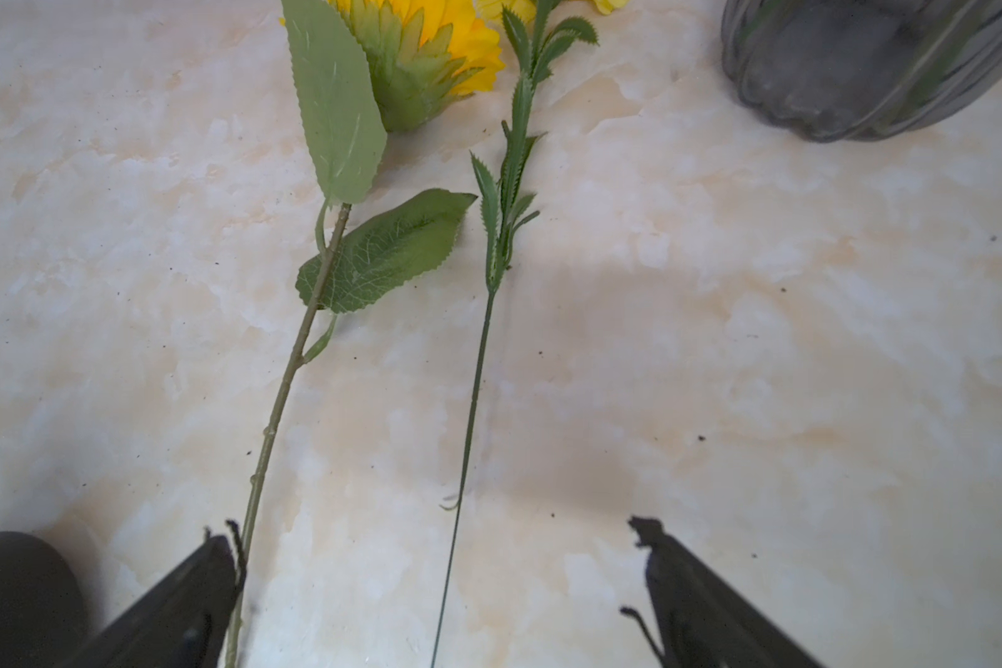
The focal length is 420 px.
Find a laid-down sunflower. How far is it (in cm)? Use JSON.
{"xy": [430, 44], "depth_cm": 17.6}
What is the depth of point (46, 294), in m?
0.24
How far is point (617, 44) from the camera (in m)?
0.22
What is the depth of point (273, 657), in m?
0.17
